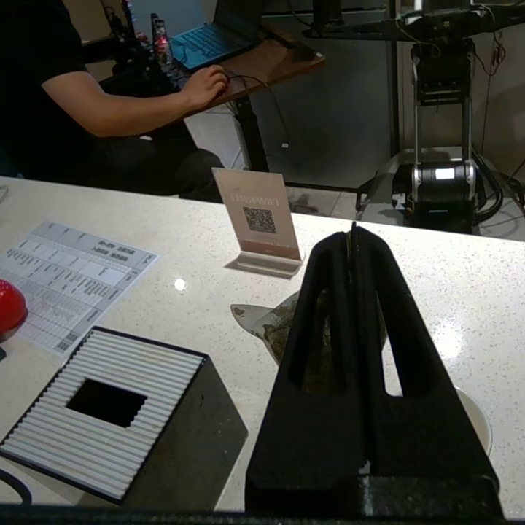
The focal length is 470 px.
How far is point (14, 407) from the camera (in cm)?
58.8
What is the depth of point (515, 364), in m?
0.528
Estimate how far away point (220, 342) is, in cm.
61.8
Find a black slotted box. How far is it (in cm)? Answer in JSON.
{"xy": [111, 409], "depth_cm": 39.4}
